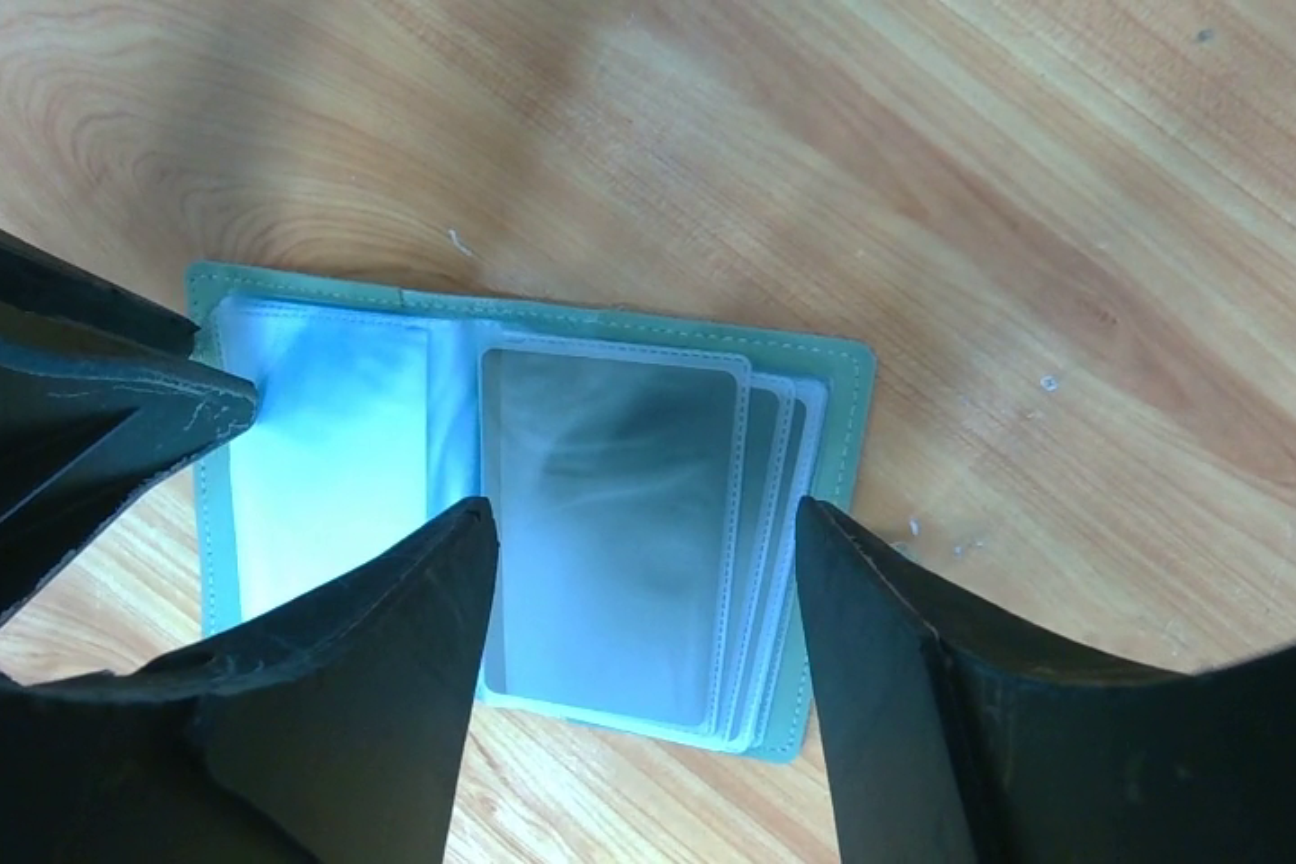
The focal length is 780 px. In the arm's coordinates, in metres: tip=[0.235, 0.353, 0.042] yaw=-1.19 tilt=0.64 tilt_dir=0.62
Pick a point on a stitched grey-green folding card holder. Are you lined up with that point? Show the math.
Stitched grey-green folding card holder: pixel (834, 360)
Going straight down, the gripper lands at: (634, 486)
Gap right in the picture ~ 0.041 m
Gap up in the picture ~ 0.028 m
Picture right, in the arm's axes = (cos(yaw), sin(yaw)) = (cos(-1.19), sin(-1.19)) = (0.372, -0.928)
Picture up, in the arm's axes = (-sin(yaw), cos(yaw)) = (0.928, 0.372)
Move = gap right * picture right + gap up * picture up = 0.041 * (0.372, -0.928) + 0.028 * (0.928, 0.372) = (0.041, -0.028) m
New position = tip + move = (0.235, 0.353) + (0.041, -0.028) = (0.276, 0.325) m
Length of the move = sqrt(0.041**2 + (-0.028)**2) = 0.050 m
Lined up (within 0.02 m)? 0.050 >= 0.02, so no
